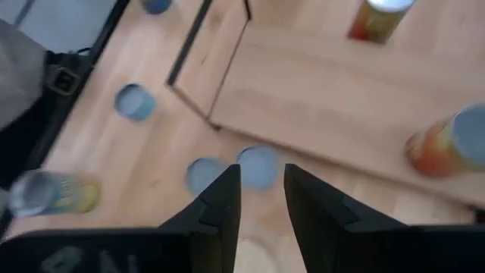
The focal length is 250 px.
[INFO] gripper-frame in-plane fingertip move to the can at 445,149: right: 197 mm, down: 44 mm
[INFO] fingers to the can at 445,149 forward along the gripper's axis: 134 mm
